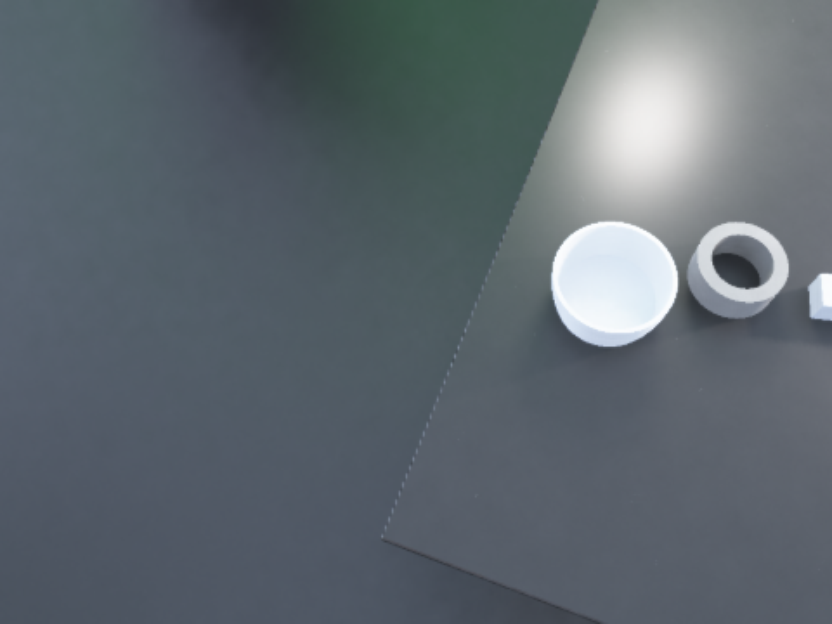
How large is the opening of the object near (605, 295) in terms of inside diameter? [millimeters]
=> 137
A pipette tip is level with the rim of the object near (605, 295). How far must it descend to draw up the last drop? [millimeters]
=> 60
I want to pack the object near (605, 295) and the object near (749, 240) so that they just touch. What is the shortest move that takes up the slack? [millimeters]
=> 37
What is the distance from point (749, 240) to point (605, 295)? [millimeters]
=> 193
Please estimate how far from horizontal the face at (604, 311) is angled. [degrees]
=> 0
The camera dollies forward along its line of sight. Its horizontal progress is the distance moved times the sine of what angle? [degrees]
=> 25
